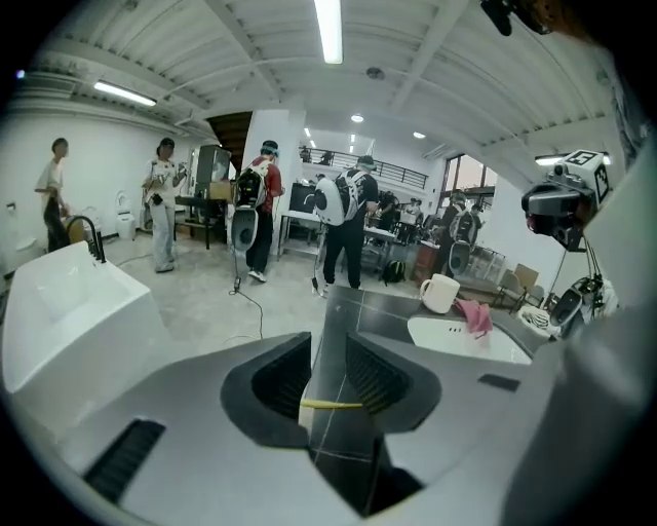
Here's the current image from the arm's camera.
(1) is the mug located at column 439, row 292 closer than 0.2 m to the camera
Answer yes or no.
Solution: no
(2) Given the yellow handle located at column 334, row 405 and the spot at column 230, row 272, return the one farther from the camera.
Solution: The spot at column 230, row 272 is farther.
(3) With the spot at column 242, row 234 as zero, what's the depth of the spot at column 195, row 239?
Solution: Roughly 0.98 m.
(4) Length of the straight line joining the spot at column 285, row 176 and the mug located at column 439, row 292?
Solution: My estimate is 2.58 m.
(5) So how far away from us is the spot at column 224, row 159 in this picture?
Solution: Looks like 2.72 m.
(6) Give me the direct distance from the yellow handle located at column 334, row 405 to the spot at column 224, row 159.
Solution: Close to 4.29 m.
